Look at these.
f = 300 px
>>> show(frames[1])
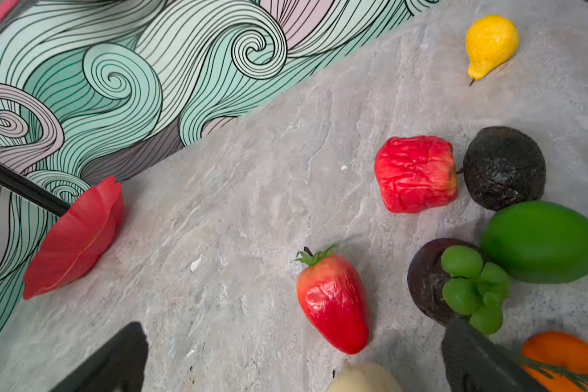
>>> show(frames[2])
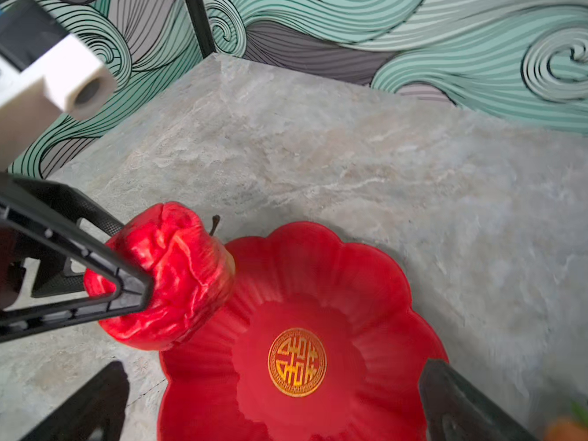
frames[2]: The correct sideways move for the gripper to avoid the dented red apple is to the right.
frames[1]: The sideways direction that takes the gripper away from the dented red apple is left.
